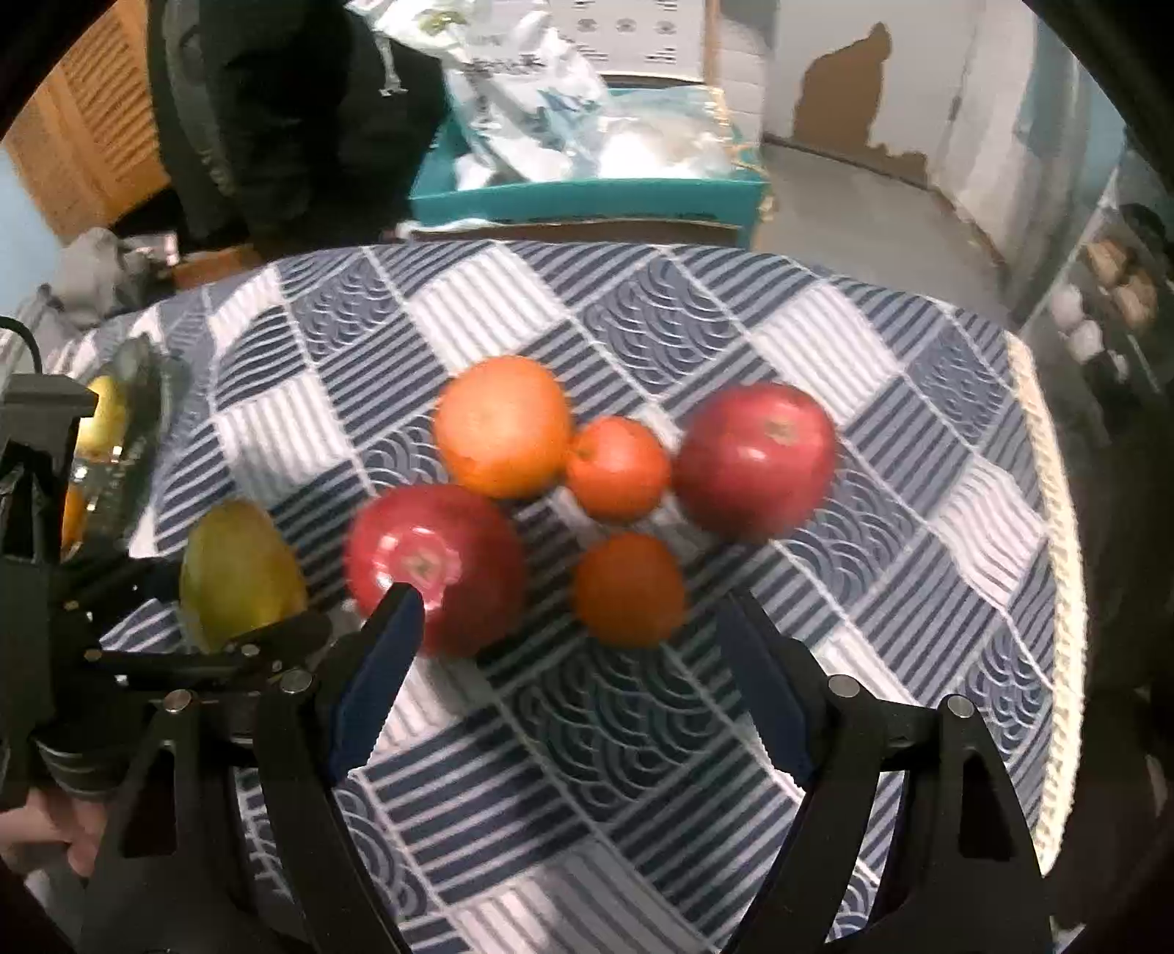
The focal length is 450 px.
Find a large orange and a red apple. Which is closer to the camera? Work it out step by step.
Large orange: at (503, 419), depth ~ 17.7 cm
Red apple: at (438, 538), depth ~ 14.9 cm
Compare the depths: 14.9 < 17.7
Closer to the camera: red apple
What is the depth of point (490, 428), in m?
0.177
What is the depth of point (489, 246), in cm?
26.2
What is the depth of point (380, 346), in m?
0.255
